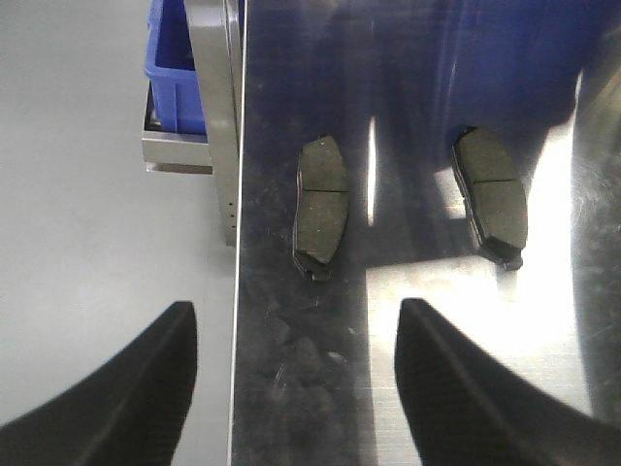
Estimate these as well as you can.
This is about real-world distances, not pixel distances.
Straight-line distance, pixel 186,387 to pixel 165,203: 1110 mm.
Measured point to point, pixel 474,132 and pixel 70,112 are 1220 mm apart.
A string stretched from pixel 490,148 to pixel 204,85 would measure 432 mm.
